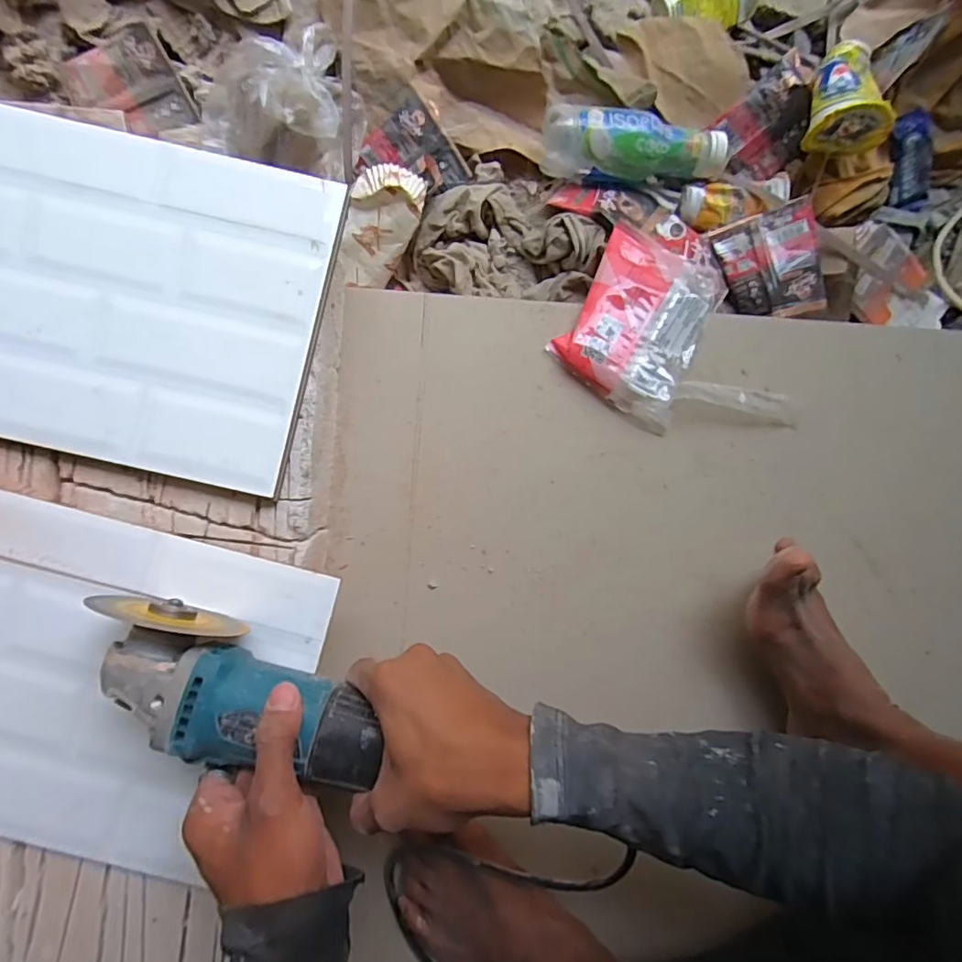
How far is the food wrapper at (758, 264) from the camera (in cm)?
54.8
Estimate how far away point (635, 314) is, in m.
0.493
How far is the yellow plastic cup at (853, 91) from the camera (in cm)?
51.9
